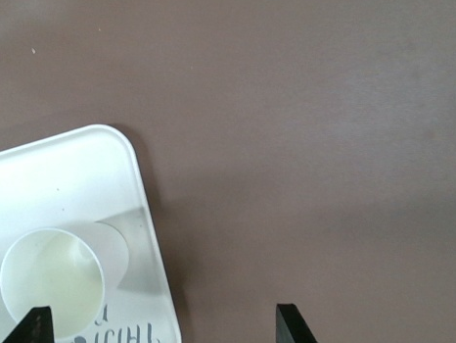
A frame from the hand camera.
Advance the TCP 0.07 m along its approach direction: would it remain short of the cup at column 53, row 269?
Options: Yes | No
Yes
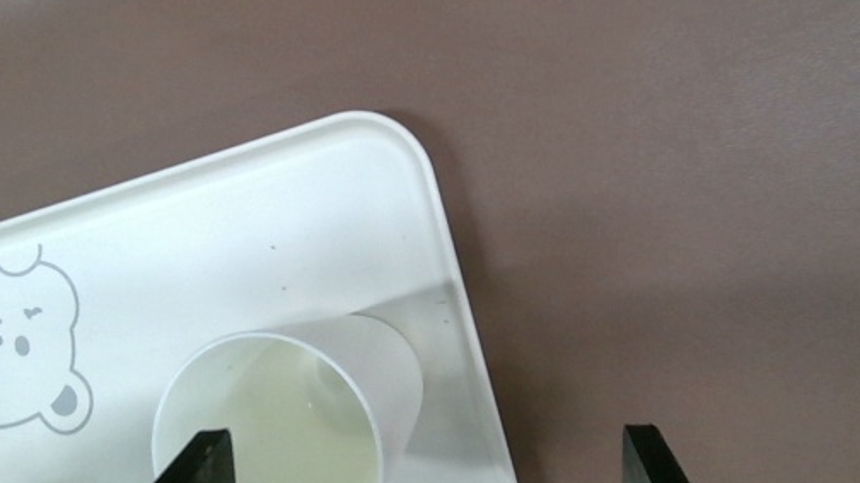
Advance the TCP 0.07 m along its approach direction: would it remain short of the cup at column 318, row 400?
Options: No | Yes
Yes
